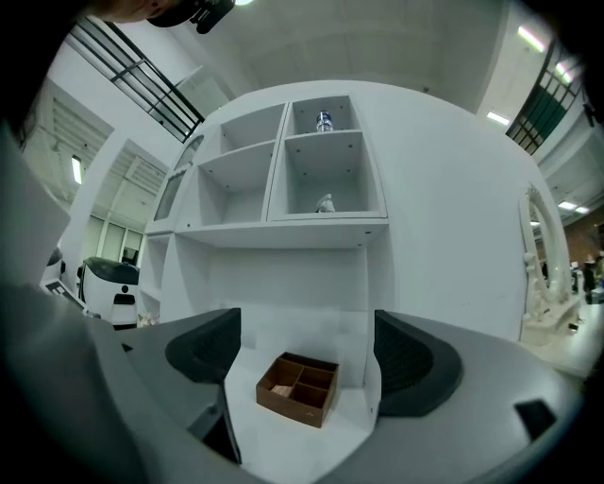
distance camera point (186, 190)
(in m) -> 0.475 metres.
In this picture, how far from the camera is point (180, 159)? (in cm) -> 58.4 centimetres.
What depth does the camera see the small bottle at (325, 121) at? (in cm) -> 45.9 centimetres.
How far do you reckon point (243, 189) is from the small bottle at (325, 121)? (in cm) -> 50.8 centimetres.
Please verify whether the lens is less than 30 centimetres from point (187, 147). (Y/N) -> N.
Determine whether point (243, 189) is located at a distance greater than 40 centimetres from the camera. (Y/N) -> Y.
